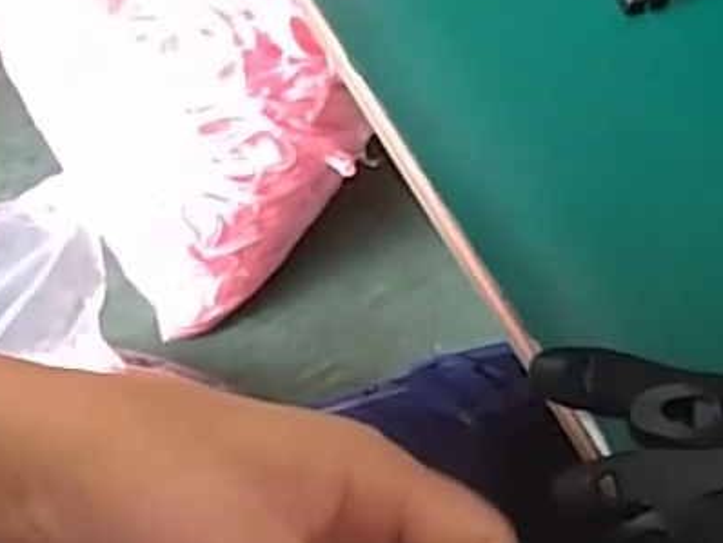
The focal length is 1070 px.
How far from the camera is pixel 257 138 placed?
3.179 ft

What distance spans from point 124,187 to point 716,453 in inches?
31.21

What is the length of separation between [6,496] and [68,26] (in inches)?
30.95

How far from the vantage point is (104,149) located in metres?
0.986

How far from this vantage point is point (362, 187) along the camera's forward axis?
1084mm

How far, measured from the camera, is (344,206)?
3.585 ft

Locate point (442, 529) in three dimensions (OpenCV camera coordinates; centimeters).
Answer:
(1.8, 5.9, 24.2)

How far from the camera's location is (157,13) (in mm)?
941

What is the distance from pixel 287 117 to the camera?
0.953m

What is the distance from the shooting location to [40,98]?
98.0 cm

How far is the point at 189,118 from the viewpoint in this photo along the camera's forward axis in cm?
95.3

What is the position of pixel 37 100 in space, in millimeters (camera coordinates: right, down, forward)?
(-295, -155, 981)

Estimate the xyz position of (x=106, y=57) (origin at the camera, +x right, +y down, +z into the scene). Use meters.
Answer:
(-0.223, -0.187, 0.945)

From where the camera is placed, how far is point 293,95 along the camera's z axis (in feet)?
3.074
